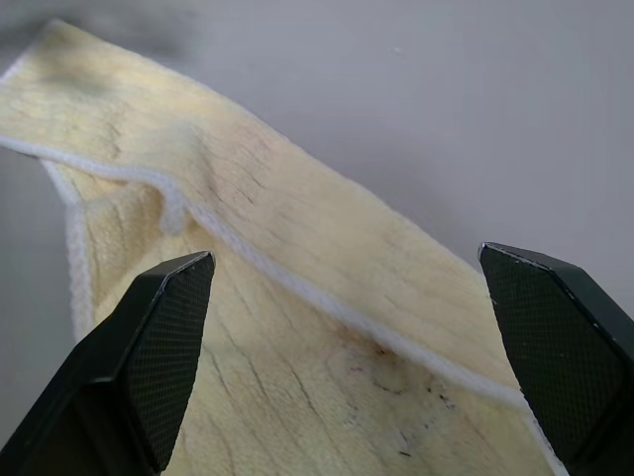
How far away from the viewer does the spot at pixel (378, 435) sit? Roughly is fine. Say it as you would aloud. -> One hundred forty-seven millimetres.
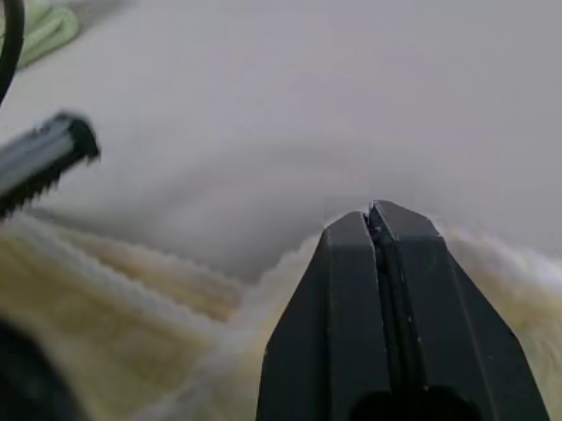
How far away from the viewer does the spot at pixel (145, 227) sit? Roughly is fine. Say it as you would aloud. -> Two hundred thirty millimetres.
